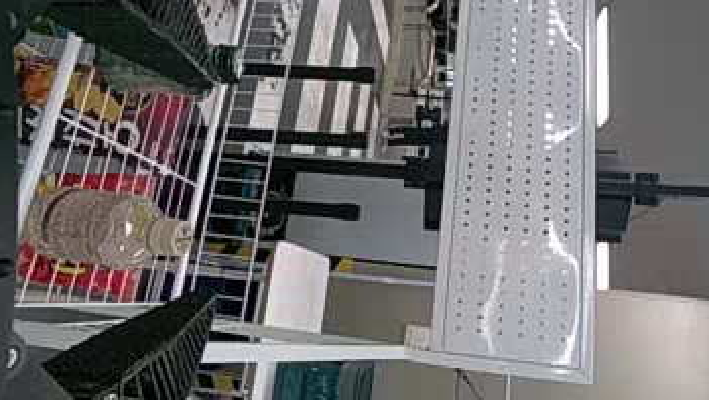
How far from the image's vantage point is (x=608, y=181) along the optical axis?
1384 mm

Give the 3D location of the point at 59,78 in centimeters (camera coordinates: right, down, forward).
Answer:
(-26.1, -10.9, 40.6)

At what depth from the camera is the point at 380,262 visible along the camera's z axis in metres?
2.291

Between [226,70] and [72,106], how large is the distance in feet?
0.982

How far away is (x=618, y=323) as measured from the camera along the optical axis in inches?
77.41

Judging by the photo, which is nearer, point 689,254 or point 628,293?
point 628,293

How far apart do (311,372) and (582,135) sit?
3.525 ft

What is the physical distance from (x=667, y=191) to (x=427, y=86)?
24.238 ft

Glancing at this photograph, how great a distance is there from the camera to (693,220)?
2435mm

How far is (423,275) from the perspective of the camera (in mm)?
2214

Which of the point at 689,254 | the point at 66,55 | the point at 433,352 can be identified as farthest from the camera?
the point at 689,254

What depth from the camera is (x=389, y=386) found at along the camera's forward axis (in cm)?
210.5

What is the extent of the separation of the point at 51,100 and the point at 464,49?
49.2cm

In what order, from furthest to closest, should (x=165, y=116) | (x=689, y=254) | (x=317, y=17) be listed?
1. (x=317, y=17)
2. (x=689, y=254)
3. (x=165, y=116)

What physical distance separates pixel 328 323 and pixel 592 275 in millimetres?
1865

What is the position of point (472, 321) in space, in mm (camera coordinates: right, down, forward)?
(144, 149, 533)

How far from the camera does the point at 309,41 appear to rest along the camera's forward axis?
11.923 ft

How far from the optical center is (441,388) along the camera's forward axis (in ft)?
6.696

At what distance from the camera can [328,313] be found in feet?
7.454

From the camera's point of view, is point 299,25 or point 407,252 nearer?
point 407,252

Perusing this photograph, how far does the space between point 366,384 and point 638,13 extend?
3.884m

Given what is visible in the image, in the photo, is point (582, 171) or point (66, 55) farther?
point (582, 171)

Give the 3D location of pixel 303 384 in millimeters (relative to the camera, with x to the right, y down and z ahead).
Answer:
(-148, 550, 1340)
